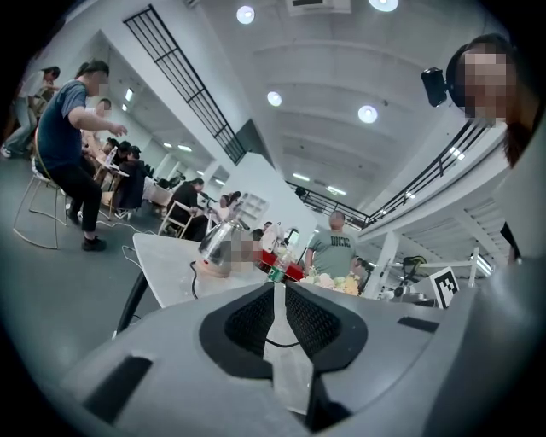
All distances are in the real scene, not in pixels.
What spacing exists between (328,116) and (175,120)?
15.483 ft

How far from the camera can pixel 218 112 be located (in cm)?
328.2

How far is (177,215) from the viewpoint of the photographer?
1751 millimetres

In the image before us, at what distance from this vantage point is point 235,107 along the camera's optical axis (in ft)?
12.015

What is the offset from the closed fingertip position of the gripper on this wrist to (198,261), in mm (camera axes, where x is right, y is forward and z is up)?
(-287, 293, -100)

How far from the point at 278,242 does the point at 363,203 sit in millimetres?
5612

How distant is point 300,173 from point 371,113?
13.672 ft

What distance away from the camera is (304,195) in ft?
18.767

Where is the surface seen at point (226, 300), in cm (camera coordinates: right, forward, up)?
(-3.2, 7.1, -5.2)

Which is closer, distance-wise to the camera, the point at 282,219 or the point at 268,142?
the point at 282,219

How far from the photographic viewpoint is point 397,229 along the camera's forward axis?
2.226 m

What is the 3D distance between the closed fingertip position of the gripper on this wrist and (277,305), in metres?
0.434

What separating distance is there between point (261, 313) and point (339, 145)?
18.480ft

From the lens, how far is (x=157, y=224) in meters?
1.959

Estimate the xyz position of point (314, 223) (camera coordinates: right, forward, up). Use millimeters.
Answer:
(1131, 3852, -148)

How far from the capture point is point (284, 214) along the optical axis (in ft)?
12.972

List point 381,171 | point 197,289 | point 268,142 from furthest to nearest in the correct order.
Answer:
1. point 268,142
2. point 381,171
3. point 197,289

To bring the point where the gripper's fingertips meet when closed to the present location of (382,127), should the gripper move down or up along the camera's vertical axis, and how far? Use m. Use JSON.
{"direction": "up", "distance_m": 2.752}

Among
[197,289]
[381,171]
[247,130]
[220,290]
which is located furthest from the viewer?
[247,130]

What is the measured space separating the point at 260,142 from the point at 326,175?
3555mm

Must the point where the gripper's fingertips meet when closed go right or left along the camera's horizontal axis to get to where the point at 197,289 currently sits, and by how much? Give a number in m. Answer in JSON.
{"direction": "left", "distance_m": 0.218}

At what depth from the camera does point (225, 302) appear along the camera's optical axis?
0.224 ft

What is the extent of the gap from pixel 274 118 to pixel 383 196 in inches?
221.12

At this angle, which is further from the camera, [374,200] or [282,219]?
[374,200]

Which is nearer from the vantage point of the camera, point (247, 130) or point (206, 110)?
point (206, 110)

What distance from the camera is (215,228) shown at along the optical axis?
18.18 inches

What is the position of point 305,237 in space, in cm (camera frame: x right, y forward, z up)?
(84.5, 374.7, -57.4)
